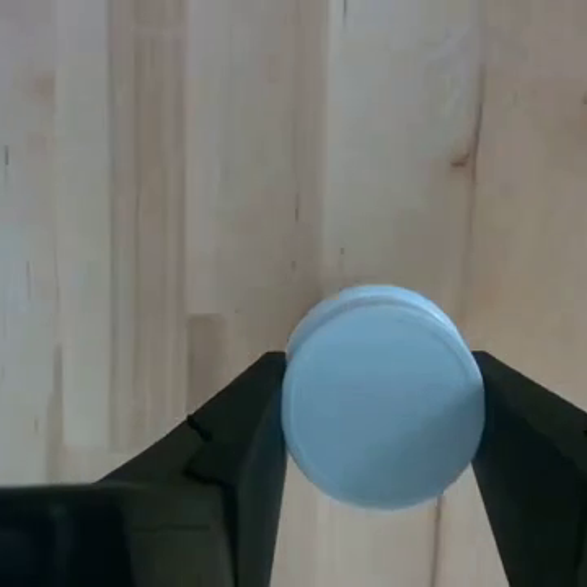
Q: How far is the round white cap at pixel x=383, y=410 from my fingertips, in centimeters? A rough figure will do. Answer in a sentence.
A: Right now, the round white cap at pixel x=383, y=410 is 2 centimeters from the gripper tips.
